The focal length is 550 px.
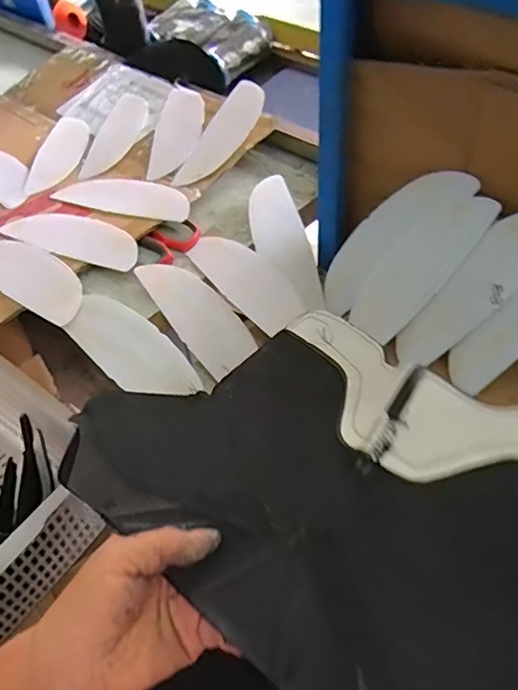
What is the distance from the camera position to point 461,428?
1.013 ft

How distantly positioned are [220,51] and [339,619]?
3.043 ft

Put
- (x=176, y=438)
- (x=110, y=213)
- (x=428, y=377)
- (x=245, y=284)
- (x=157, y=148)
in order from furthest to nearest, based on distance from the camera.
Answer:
(x=157, y=148), (x=110, y=213), (x=245, y=284), (x=176, y=438), (x=428, y=377)

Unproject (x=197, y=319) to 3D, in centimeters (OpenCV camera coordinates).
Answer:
(-7.0, -2.9, 62.0)

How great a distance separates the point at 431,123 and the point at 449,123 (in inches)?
0.74

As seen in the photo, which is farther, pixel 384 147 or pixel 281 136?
pixel 281 136

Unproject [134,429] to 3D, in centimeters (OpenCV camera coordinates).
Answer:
(-8.7, 5.9, 38.4)

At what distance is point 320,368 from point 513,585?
17.5 cm

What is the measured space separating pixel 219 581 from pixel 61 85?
1002mm

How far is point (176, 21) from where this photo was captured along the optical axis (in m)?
1.026

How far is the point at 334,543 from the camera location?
28.7cm

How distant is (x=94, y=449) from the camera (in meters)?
0.380

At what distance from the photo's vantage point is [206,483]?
334 millimetres

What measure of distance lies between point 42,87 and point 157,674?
1032 millimetres

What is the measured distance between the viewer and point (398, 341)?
0.601 meters

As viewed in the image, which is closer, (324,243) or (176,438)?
(176,438)

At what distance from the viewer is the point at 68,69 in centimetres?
102.9

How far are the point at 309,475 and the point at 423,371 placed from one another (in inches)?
3.54

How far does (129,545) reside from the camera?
29.4 centimetres

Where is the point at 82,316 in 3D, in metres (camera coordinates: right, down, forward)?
(-0.190, -0.031, 0.591)

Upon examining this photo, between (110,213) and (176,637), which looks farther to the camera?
(110,213)

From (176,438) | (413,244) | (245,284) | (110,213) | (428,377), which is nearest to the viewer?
(428,377)

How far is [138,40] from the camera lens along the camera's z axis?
3.355ft
